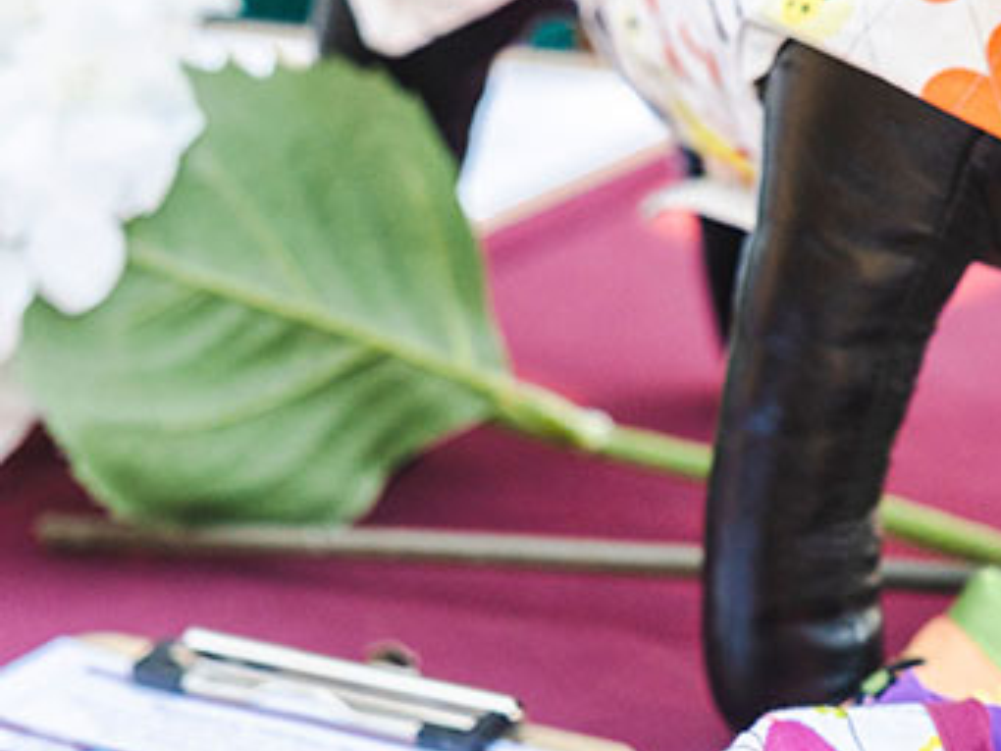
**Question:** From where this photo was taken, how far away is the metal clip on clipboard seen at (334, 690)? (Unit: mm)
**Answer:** About 1506 mm

